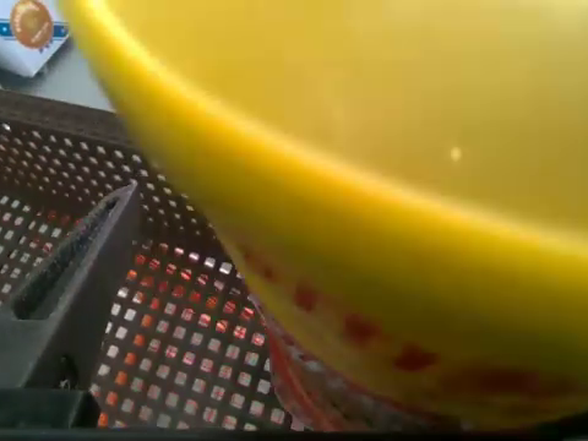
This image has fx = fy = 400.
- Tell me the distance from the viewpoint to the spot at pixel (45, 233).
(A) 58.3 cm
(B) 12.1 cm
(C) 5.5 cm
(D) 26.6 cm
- D
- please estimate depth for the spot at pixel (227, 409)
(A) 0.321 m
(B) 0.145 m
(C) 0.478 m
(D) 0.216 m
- D
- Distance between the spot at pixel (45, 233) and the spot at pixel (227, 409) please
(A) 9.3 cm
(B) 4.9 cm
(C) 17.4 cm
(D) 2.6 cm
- C
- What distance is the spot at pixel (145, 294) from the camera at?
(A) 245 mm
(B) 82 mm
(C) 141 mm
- A
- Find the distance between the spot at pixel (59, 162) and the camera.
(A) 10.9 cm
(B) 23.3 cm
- B
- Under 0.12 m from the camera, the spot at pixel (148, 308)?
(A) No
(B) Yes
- A
